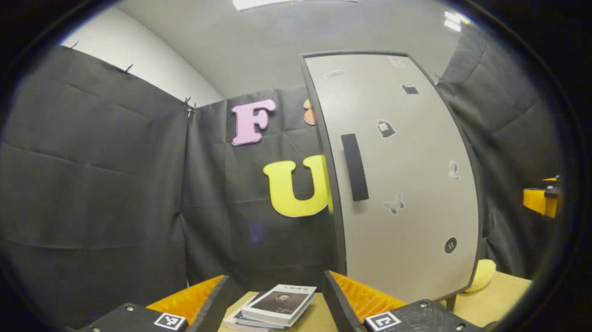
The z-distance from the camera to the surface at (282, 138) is 103.1 cm.
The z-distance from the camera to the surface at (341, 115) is 41.1 cm.
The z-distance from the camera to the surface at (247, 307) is 42.2 cm.
